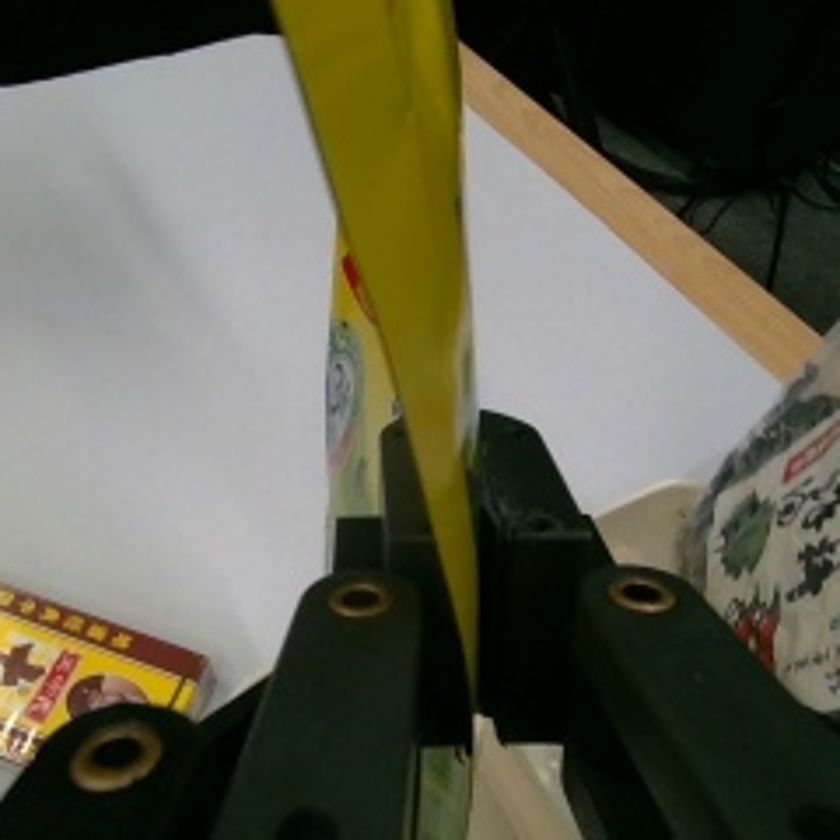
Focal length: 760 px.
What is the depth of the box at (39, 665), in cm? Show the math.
Physical size ≈ 5.9 cm
Edges: (7, 757), (62, 602)
Size in the image = √((62 - 7)² + (757 - 602)²) = 164 px
Depth = focal length × physical size / size in the image = 760 × 5.9 / 164 = 27.3 cm
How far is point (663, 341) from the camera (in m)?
0.45
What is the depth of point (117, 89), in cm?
59.3
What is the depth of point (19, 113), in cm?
56.4
